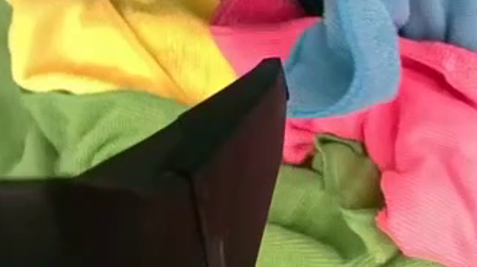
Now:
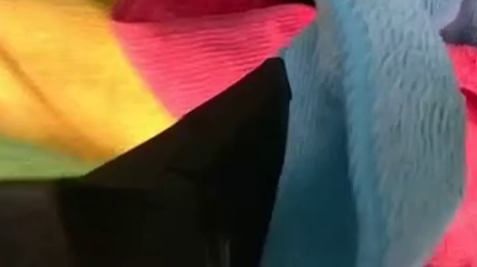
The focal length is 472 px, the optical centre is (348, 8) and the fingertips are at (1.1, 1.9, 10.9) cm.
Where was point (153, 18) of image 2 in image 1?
[231, 27]
